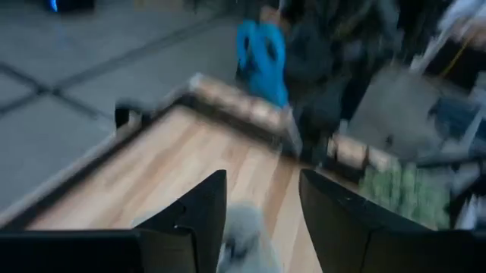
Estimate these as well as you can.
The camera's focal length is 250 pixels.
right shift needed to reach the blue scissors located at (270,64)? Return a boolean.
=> true
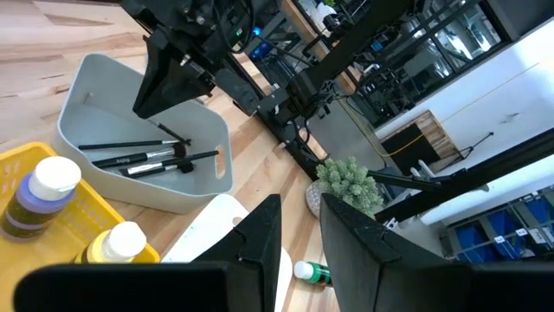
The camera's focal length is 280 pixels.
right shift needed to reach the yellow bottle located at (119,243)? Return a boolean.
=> false
